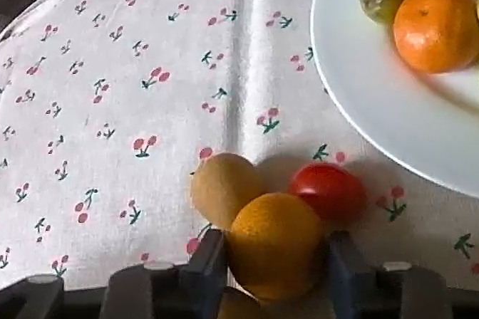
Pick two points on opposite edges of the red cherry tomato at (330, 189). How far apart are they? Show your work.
True size: about 2.5 cm
Edge pixels: (304, 166), (360, 217)
Size in the image = sqrt((360 - 304)^2 + (217 - 166)^2) = 76 px
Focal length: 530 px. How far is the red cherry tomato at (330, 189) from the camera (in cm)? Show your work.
Distance from the camera = focal length * true size / size in the image = 530 * 2.5 / 76 = 17.4 cm
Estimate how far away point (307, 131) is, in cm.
20.6
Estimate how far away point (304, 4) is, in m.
0.251
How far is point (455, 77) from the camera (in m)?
0.181
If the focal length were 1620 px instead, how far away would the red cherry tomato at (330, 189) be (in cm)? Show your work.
Distance from the camera = focal length * true size / size in the image = 1620 * 2.5 / 76 = 53.3 cm
